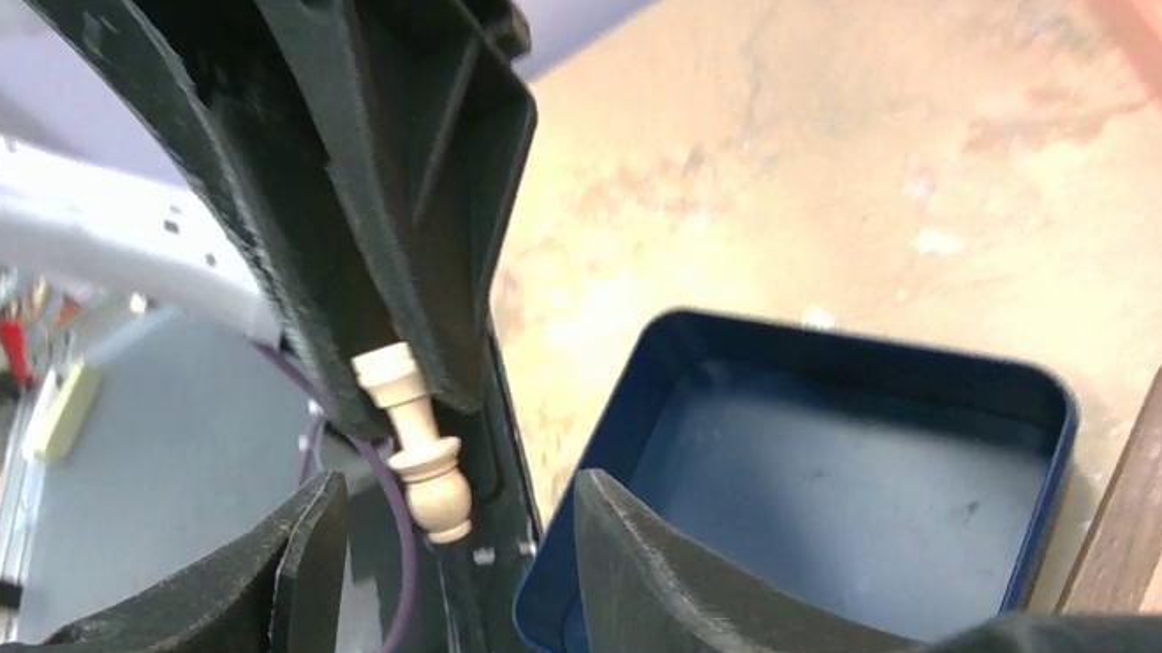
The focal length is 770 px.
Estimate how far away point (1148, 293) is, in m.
0.33
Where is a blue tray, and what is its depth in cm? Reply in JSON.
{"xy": [851, 458], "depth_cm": 36.0}
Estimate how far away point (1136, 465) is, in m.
0.28
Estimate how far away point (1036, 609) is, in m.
0.29
